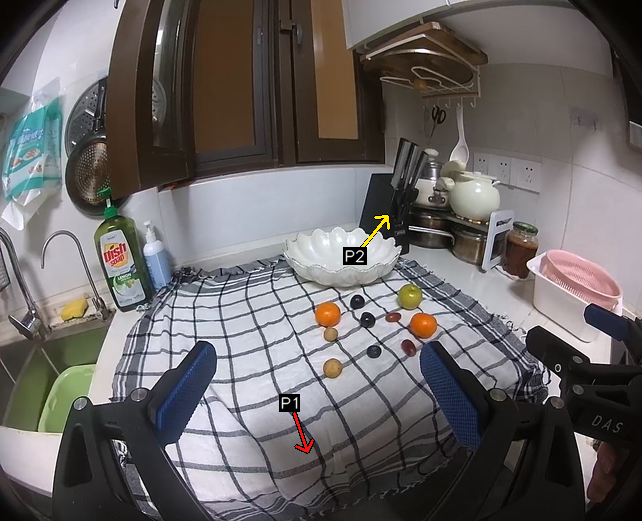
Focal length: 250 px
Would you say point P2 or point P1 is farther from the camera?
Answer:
point P2
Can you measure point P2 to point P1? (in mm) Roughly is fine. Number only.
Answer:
579
